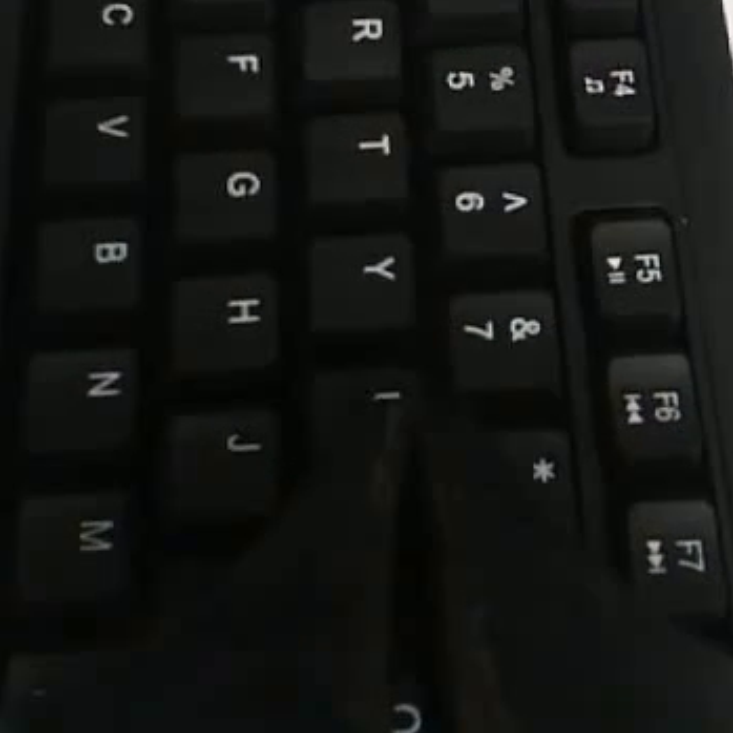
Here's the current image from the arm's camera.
Question: left shift needed to align gripper with the key at (78, 412)? Reply YES or NO.
Answer: YES

Question: Tell me whether the keyboard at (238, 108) is left or right of the end effector.
Answer: left

Question: What distance along the pointing axis separates the jaws from the keyboard? Roughly is fine.
Answer: 48 millimetres

Question: Would the hand remain short of the key at (78, 412) following a 40 millimetres forward move along its axis? Reply YES or NO.
Answer: NO

